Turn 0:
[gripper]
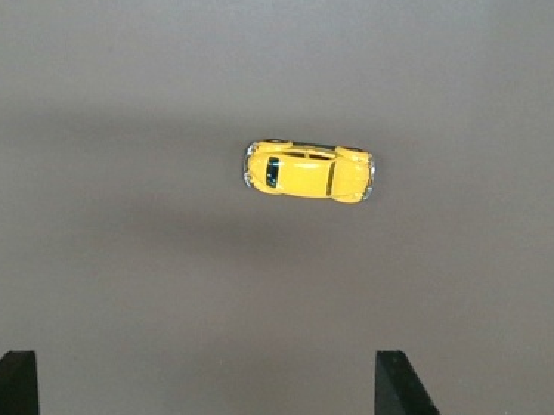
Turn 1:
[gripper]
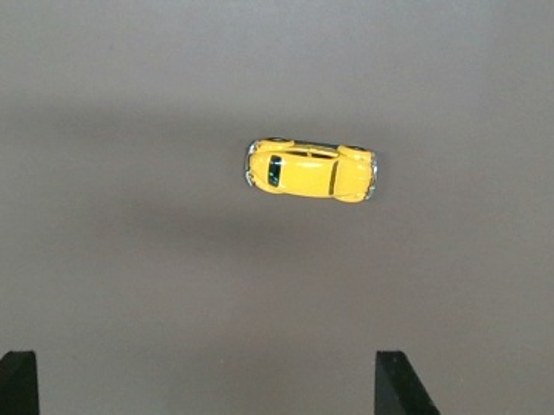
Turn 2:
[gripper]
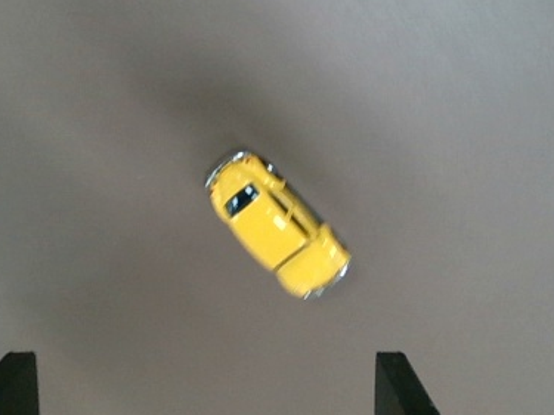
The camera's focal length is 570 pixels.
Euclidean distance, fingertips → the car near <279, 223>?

Distance is 20.5 cm.

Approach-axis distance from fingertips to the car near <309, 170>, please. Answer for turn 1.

The car near <309, 170> is 31.5 cm ahead.

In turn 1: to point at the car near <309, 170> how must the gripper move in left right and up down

Move 6.4 cm right and 1.5 cm up.

